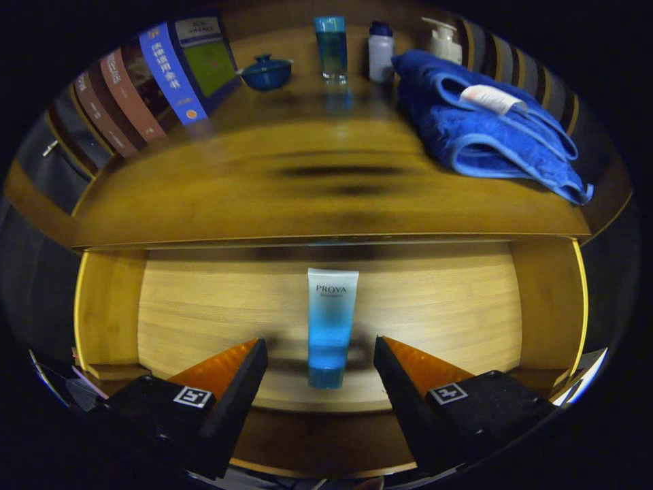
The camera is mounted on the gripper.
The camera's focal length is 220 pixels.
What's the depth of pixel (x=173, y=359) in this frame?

roughly 16.6 cm

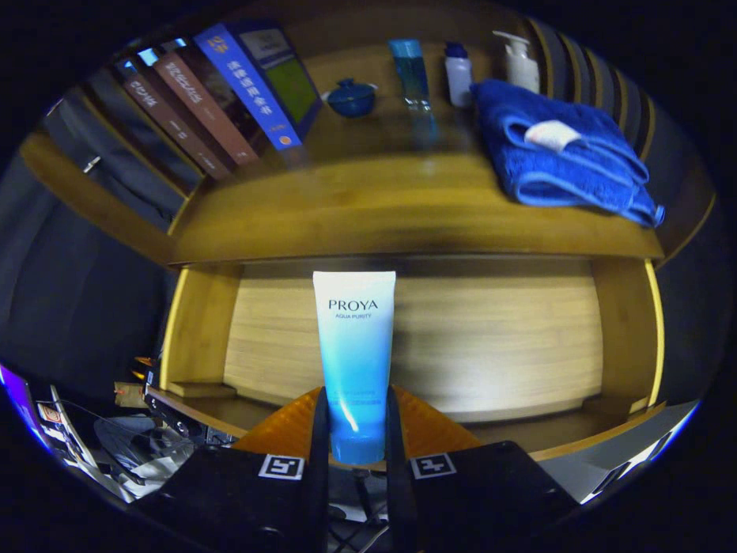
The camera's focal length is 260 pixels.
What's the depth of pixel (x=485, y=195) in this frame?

roughly 20.1 cm

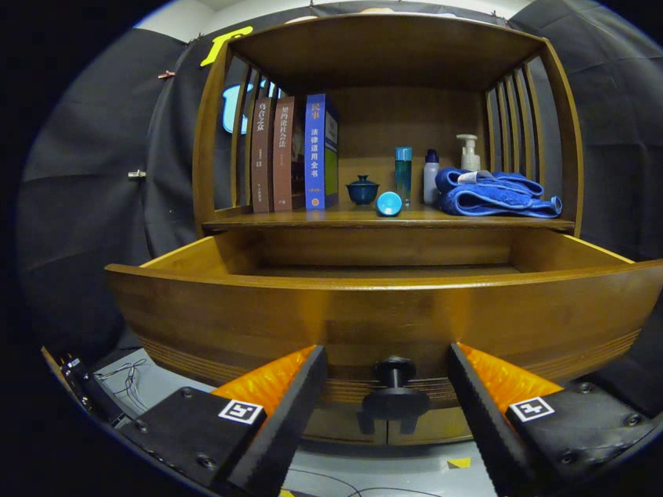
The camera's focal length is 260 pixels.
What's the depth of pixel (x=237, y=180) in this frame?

roughly 42.7 cm

